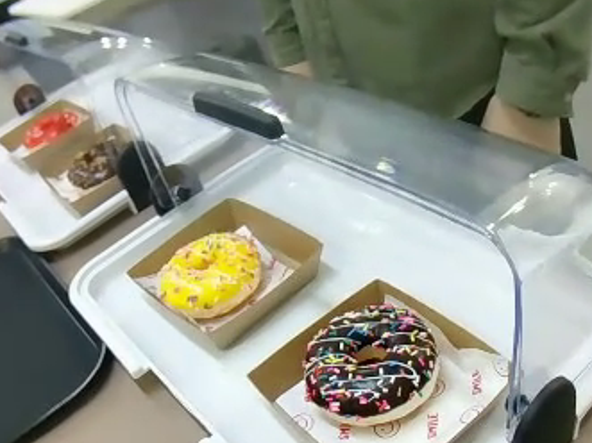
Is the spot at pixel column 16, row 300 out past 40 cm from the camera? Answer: yes
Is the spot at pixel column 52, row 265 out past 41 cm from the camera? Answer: yes
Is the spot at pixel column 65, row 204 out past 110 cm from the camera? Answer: no
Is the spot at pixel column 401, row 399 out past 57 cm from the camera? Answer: no
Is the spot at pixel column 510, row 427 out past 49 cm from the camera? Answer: no
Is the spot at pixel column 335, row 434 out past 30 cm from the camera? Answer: yes
